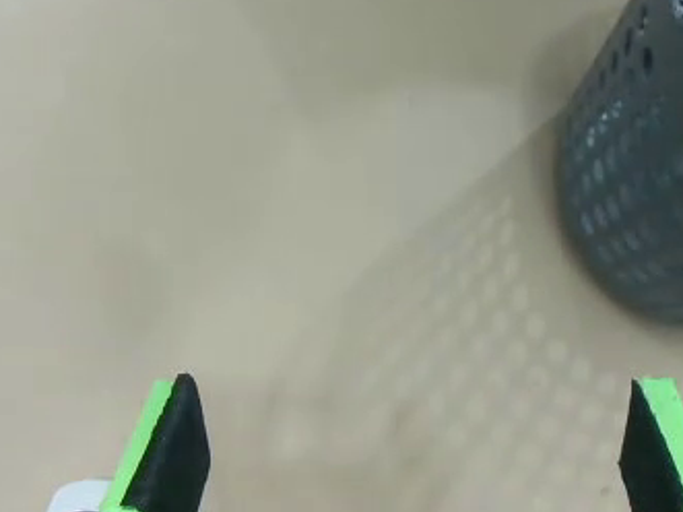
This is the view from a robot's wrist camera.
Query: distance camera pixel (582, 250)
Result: About 44.3 cm.
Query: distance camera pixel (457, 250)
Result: About 45.1 cm.
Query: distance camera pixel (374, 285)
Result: About 44.0 cm.
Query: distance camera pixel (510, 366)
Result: About 43.9 cm.
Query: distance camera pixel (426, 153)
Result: About 46.3 cm.
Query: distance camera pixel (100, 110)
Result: About 44.3 cm.
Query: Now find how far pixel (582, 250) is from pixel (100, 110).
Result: About 31.1 cm.
